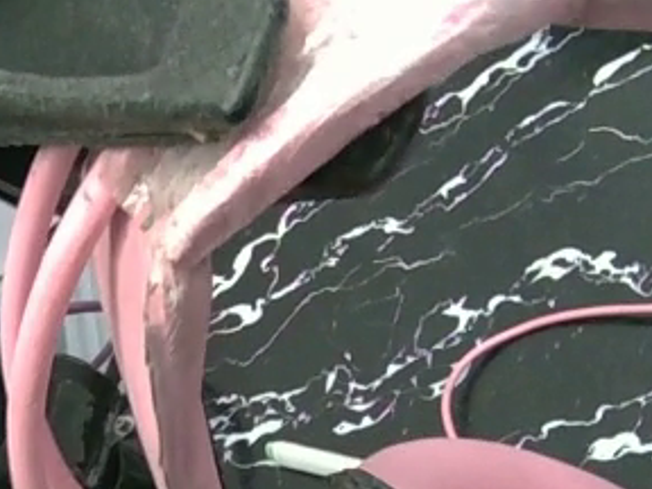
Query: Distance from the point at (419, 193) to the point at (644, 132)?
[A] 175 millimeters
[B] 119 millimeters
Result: B
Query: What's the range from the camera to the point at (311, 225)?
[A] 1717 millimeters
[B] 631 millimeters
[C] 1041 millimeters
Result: B
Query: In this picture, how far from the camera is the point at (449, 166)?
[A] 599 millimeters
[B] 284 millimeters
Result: A
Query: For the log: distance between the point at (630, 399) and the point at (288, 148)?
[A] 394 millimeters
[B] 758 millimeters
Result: A
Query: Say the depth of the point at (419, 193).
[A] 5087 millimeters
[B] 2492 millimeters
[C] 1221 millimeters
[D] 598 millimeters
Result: D
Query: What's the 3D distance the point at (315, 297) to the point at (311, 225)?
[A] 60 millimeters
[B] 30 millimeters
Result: A
